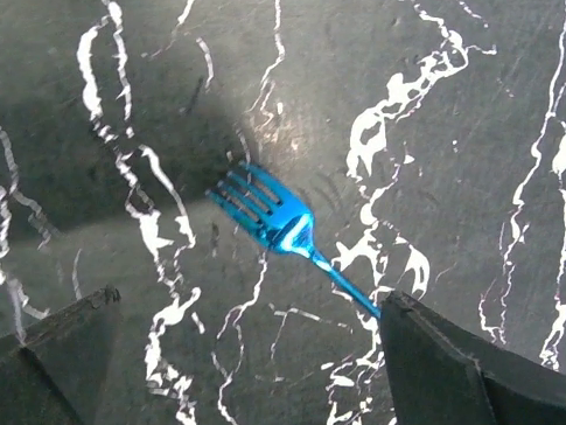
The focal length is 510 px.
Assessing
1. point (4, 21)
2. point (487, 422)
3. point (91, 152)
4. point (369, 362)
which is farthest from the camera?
point (369, 362)

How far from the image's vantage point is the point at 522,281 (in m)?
0.271

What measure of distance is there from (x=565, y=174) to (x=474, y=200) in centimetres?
5.1

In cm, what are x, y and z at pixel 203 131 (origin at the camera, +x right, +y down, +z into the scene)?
(-2.8, -2.9, 18.2)

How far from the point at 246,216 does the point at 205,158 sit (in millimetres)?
29

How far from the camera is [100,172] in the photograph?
17.6 cm

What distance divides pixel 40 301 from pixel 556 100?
0.760 feet

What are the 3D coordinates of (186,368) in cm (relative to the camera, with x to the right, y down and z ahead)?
(-4.4, 7.0, 22.3)

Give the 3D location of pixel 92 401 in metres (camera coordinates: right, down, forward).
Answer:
(-0.049, 0.049, 0.127)

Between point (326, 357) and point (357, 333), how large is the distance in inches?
0.78

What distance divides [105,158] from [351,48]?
0.315ft

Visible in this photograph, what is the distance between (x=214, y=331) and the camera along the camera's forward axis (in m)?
0.219

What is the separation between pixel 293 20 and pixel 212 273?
10.1 centimetres

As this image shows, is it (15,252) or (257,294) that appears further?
(257,294)

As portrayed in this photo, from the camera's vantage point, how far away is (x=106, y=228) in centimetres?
18.5

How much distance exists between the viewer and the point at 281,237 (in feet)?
0.661

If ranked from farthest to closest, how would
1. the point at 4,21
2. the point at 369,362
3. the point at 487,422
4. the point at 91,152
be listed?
the point at 369,362, the point at 91,152, the point at 4,21, the point at 487,422

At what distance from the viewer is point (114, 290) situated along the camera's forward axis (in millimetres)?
195

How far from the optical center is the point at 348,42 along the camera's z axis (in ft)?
0.611

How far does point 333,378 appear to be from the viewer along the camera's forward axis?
0.840 ft

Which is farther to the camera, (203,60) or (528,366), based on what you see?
(203,60)

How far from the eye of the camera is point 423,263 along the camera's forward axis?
242 mm
